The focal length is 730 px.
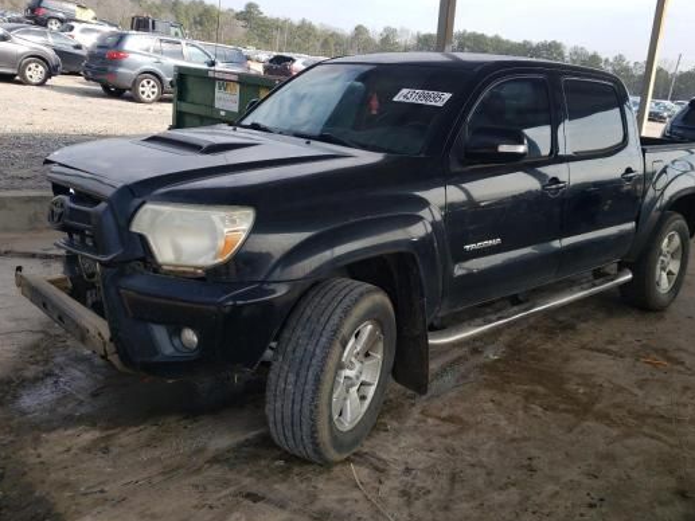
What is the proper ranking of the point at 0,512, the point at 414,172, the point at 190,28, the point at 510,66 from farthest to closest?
the point at 190,28, the point at 510,66, the point at 414,172, the point at 0,512

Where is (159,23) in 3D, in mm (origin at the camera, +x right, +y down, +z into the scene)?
(-8437, -10653, 32829)

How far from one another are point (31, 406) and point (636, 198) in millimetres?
3831

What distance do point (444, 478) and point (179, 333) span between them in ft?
4.19

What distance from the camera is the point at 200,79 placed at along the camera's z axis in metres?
7.80

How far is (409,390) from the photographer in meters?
3.84

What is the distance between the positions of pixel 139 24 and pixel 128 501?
34.6 metres

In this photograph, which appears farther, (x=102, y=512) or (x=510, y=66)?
(x=510, y=66)

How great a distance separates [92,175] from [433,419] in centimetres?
197

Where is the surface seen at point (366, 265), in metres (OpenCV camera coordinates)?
(0.09, 0.02, 3.31)

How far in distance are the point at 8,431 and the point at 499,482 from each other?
2151 millimetres

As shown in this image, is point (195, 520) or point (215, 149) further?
point (215, 149)

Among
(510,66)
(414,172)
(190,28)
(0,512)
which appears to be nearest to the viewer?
(0,512)

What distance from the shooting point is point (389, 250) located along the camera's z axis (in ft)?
10.1

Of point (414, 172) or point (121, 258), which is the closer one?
point (121, 258)

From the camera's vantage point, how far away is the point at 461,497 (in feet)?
9.74

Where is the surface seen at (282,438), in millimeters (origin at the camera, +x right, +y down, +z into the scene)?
(-266, 736, 3018)

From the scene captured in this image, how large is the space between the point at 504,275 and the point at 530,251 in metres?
0.25

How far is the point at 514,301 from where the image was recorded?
4.43 meters

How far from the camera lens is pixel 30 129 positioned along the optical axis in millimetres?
10627

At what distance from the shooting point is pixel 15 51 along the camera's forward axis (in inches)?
664

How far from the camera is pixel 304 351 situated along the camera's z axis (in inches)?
113

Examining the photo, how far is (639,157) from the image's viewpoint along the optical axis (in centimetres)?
479
